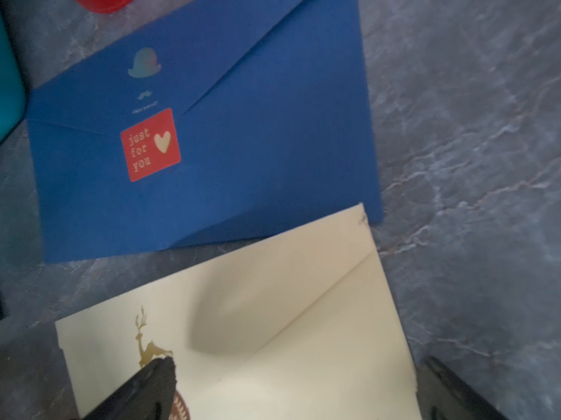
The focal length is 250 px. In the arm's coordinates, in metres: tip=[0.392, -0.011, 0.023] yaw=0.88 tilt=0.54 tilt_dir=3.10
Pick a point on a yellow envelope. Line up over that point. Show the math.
Yellow envelope: pixel (275, 324)
Where the gripper would land: (310, 347)
Offset right in the image ≈ -0.016 m
Offset up in the image ≈ 0.007 m
Image right, in the arm's axes = (cos(yaw), sin(yaw)) = (cos(0.88), sin(0.88)) = (0.637, 0.771)
Image up, in the arm's axes = (-sin(yaw), cos(yaw)) = (-0.771, 0.637)
Move = offset right × image right + offset up × image up = -0.016 × (0.637, 0.771) + 0.007 × (-0.771, 0.637) = (-0.016, -0.008) m
Target = tip + move = (0.392, -0.011) + (-0.016, -0.008) = (0.376, -0.019) m
Distance to move = √((-0.016)² + (-0.008)²) = 0.018 m
Lined up before moving (within 0.02 m)? 0.018 < 0.02, so yes
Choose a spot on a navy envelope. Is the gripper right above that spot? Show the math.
Navy envelope: pixel (257, 71)
Where the gripper would land: (310, 347)
Offset right in the image ≈ -0.025 m
Offset up in the image ≈ 0.113 m
Image right, in the arm's axes = (cos(yaw), sin(yaw)) = (cos(0.88), sin(0.88)) = (0.637, 0.771)
Image up, in the arm's axes = (-sin(yaw), cos(yaw)) = (-0.771, 0.637)
Move = offset right × image right + offset up × image up = -0.025 × (0.637, 0.771) + 0.113 × (-0.771, 0.637) = (-0.103, 0.053) m
Target = tip + move = (0.392, -0.011) + (-0.103, 0.053) = (0.289, 0.042) m
Distance to move = √((-0.103)² + 0.053²) = 0.116 m
Lined up (within 0.02 m)? 0.116 ≥ 0.02, so no
